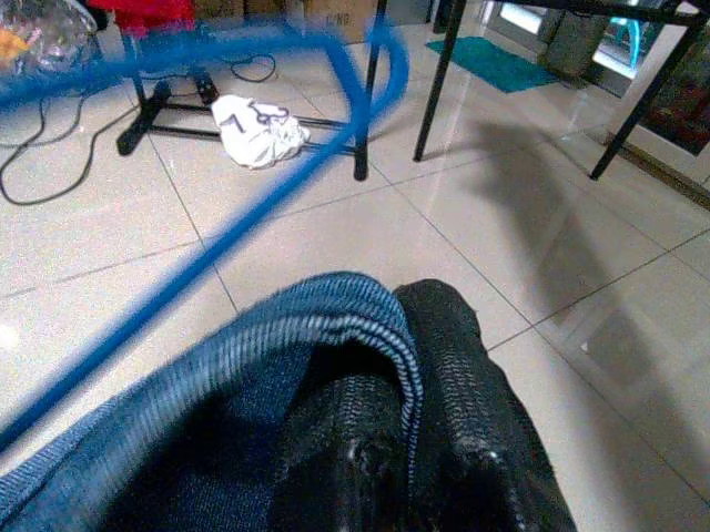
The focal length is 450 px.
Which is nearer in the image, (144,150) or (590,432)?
(590,432)

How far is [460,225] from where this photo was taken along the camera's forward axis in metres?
1.103

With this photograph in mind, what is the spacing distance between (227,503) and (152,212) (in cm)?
106.3

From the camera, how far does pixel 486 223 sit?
43.88 inches

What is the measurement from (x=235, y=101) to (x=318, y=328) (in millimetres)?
1362

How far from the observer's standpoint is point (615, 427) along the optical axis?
0.801 meters

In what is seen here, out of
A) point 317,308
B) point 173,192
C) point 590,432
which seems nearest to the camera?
point 317,308

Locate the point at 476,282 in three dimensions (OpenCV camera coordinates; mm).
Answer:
(269, 47, 990)

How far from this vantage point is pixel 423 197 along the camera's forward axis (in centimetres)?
115.6

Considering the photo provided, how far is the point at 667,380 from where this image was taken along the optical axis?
872 mm

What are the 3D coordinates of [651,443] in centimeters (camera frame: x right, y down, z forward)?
(52.5, 32.3, 78.7)

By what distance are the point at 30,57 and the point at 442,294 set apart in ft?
5.260

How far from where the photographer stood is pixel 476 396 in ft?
0.197

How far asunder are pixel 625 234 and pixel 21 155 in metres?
1.545

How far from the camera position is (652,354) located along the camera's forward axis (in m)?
0.907

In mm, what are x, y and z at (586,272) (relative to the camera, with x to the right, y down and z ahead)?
(539, 26, 1036)

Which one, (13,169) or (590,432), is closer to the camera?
(590,432)

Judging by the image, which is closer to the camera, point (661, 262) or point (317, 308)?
point (317, 308)

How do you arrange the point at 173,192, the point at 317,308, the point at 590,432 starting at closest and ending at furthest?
1. the point at 317,308
2. the point at 590,432
3. the point at 173,192

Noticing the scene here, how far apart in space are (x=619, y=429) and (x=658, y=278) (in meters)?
0.424

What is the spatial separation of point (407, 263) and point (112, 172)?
2.517ft

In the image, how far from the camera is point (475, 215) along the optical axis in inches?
44.46

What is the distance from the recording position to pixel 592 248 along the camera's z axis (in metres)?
1.088
